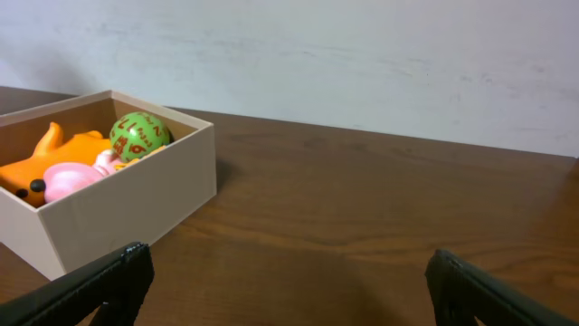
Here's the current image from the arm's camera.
Prompt: Work out how far left or right the pink toy at 69,177 is from the claw. I need it in inches. No need to be exact. Number only. Use signs: + is right.
Response: -8

Prompt: tool tip to the orange toy at 21,173, distance please
I need it in inches. No need to be exact. Number only.
Response: 13

Prompt: gripper pushed 3 in where it points... still short of the pink toy at 69,177?
Response: Yep.

